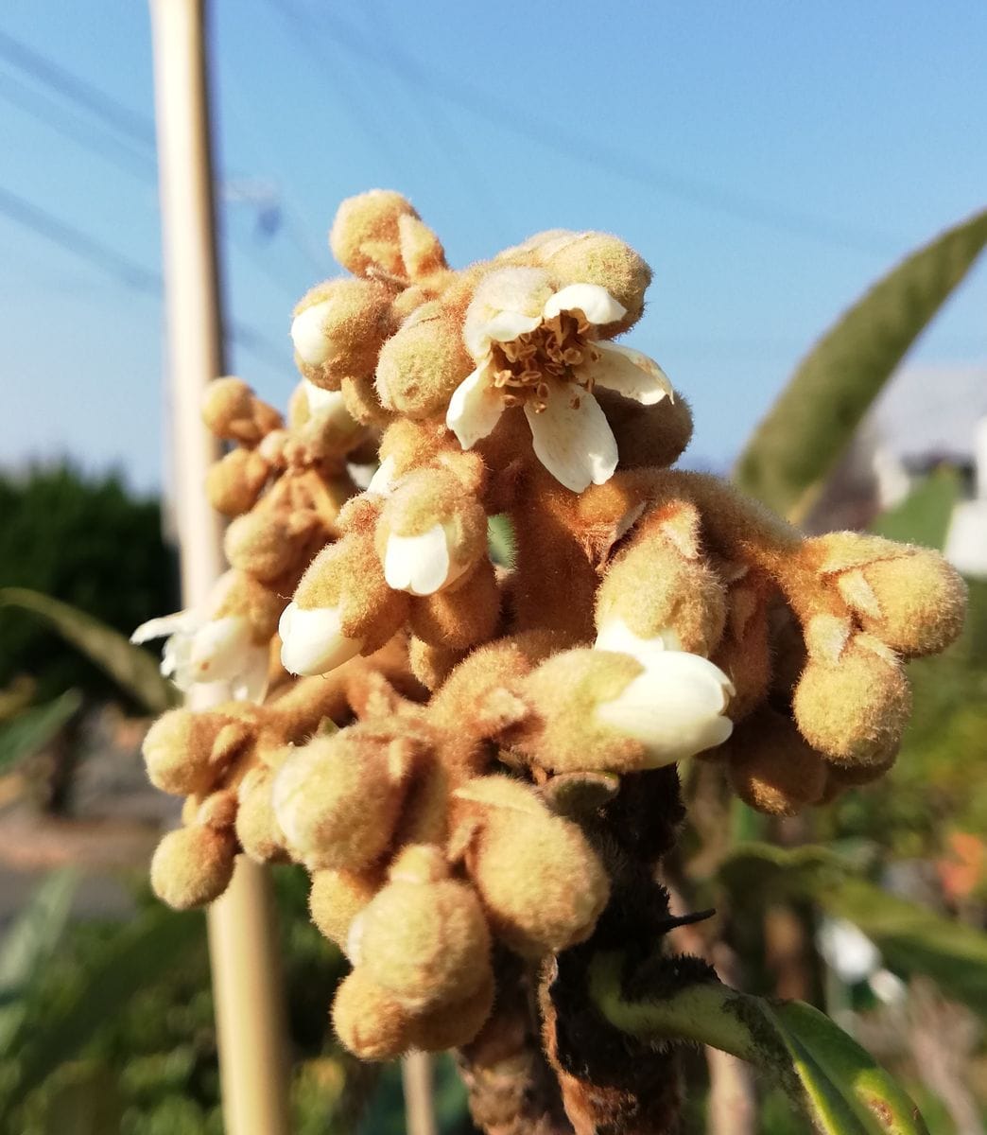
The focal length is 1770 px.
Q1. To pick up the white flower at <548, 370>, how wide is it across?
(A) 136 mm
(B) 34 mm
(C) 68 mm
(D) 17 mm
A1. D

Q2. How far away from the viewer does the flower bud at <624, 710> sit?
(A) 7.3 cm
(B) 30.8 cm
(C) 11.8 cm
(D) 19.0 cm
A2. C

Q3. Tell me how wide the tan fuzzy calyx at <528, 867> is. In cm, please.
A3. 0.8 cm

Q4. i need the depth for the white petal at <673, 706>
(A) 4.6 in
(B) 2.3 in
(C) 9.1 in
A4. A

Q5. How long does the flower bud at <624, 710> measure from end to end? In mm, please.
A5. 14 mm

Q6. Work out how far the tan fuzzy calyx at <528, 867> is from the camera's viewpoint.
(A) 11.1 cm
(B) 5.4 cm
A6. A

